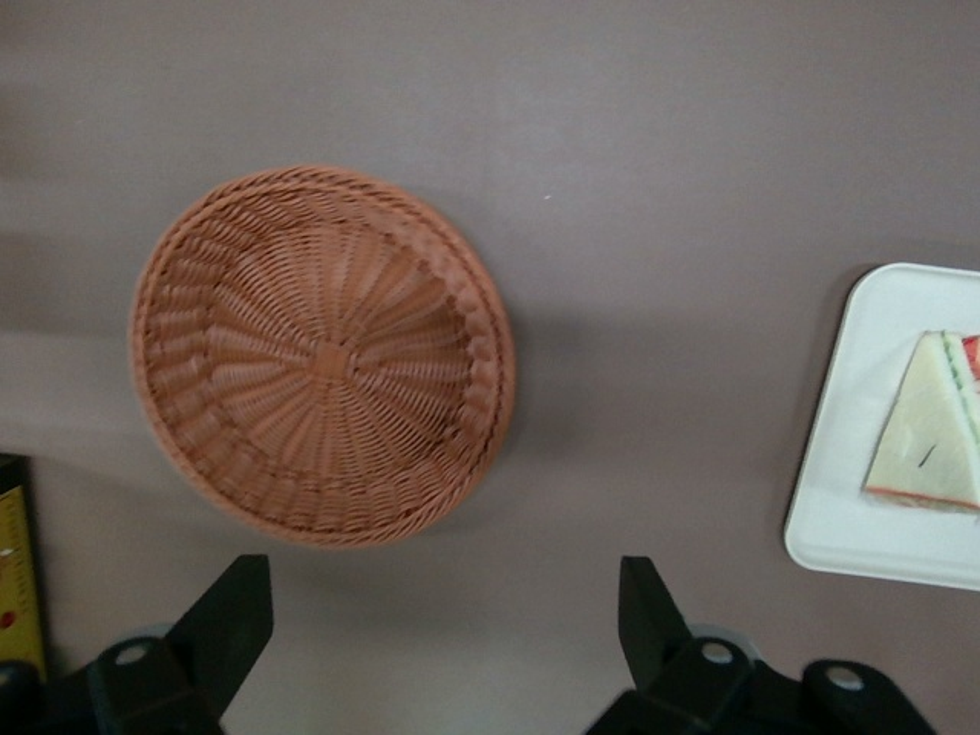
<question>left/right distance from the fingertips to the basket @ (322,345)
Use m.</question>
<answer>0.125 m left</answer>
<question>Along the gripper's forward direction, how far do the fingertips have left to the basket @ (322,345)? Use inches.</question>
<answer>~12.8 in</answer>
